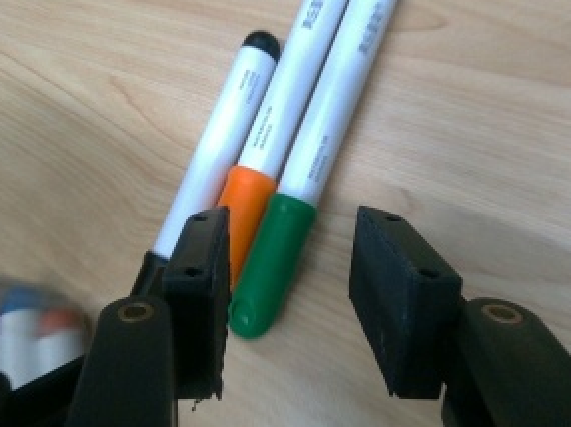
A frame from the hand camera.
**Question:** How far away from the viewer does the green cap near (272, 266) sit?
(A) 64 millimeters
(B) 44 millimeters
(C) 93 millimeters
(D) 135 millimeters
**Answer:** D

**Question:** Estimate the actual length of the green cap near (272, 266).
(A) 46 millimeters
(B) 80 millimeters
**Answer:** A

